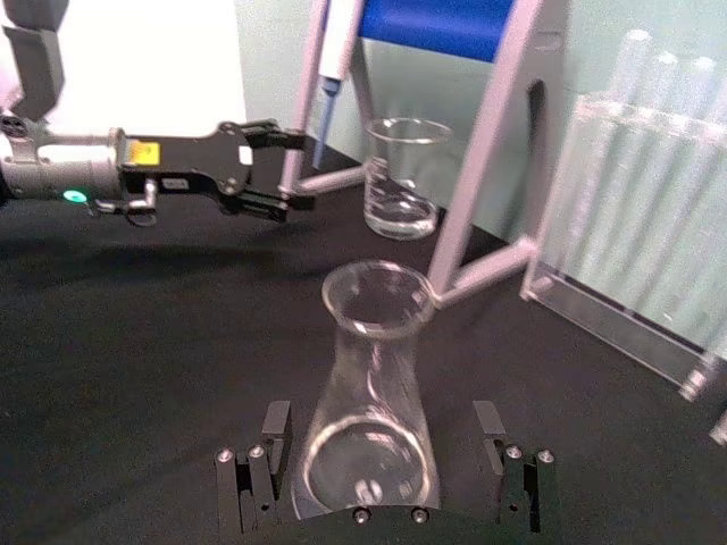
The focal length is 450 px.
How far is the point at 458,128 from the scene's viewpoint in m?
0.539

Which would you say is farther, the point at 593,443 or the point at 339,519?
the point at 593,443

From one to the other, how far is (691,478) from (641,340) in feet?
0.410

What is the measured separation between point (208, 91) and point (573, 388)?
957 mm

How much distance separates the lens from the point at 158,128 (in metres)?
0.975

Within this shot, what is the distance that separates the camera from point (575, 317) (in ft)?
1.314

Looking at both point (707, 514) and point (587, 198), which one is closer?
point (707, 514)

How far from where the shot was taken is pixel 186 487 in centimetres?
26.2

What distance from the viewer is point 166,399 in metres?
0.315

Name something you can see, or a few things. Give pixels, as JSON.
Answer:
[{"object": "erlenmeyer flask", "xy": [369, 421]}]

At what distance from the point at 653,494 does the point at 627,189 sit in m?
0.251

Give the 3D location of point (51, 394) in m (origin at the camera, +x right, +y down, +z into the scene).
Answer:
(-0.219, 0.087, 0.314)

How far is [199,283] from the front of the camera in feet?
1.413

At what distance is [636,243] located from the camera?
1.317 ft

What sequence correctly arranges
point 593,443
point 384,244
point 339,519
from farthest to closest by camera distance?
point 384,244 > point 593,443 > point 339,519

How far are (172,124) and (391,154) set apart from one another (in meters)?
0.720

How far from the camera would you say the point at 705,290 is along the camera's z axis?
14.43 inches

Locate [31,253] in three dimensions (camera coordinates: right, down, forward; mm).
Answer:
(-345, -20, 464)
